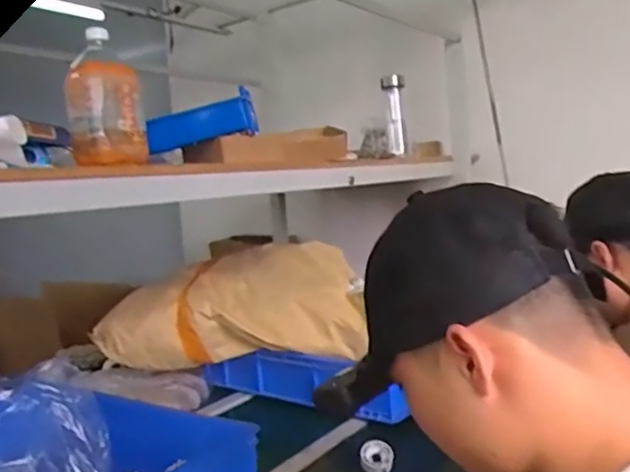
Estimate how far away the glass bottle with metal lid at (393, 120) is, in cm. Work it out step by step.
Opposite edges: (392, 74), (395, 156)
Actual size ≈ 21.0 cm
Size in pixels = √((395 − 392)² + (156 − 74)²) = 82 px
Focal length ≈ 620 px
Distance = focal length × actual size ÷ size in pixels = 620 × 21.0 ÷ 82 = 158.8 cm
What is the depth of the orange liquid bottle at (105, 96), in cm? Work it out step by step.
Opposite edges: (93, 26), (111, 165)
Actual size ≈ 19.8 cm
Size in pixels = √((111 − 93)² + (165 − 26)²) = 140 px
Distance = focal length × actual size ÷ size in pixels = 620 × 19.8 ÷ 140 = 87.7 cm
